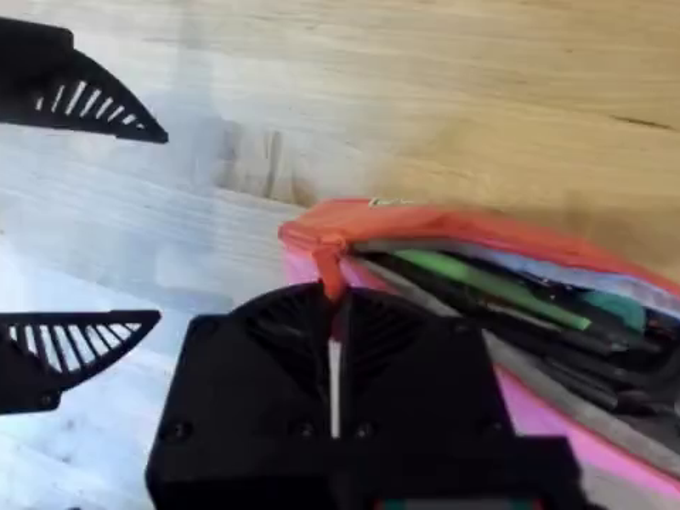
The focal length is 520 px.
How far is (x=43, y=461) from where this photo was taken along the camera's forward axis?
1.280 ft

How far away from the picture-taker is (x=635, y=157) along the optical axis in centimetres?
29.4

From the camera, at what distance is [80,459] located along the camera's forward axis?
382mm

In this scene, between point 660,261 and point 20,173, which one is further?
point 20,173

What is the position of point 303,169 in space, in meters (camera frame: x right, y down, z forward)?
(-0.024, -0.057, 0.342)

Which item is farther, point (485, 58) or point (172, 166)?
point (172, 166)

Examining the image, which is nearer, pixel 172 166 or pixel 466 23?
pixel 466 23

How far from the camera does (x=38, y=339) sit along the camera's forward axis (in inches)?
9.28

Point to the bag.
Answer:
(607, 424)

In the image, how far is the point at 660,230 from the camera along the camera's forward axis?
29.0 centimetres

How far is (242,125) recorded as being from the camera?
1.159ft

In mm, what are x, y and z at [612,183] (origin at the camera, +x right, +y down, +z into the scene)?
(154, -41, 296)

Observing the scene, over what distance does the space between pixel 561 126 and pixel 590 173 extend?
0.03 metres

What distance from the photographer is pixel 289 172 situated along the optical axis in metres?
0.34

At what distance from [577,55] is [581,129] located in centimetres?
4.3

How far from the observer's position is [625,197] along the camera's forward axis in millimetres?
295

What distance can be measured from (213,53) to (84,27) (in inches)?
4.47

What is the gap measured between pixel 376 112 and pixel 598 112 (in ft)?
0.42
